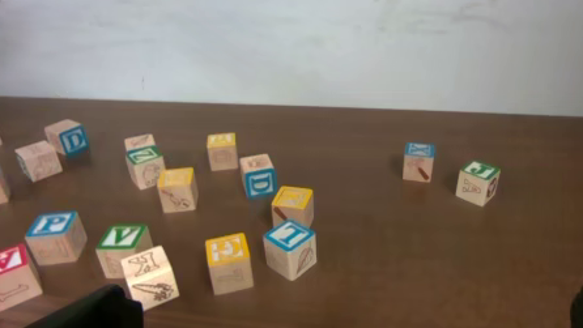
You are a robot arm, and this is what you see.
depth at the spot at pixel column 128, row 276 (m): 0.312
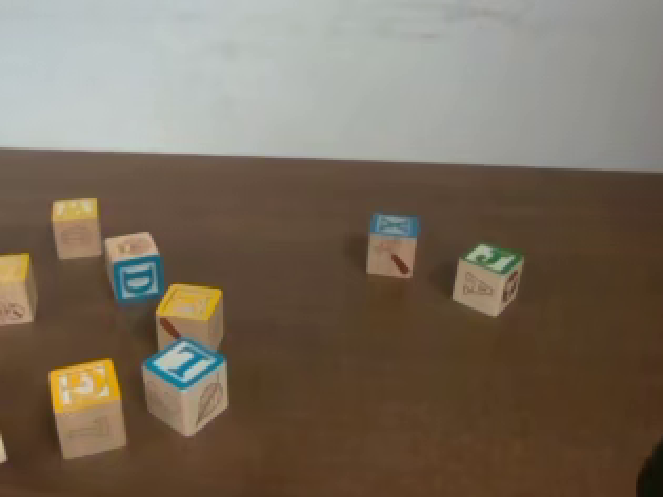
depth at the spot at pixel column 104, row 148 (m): 0.633
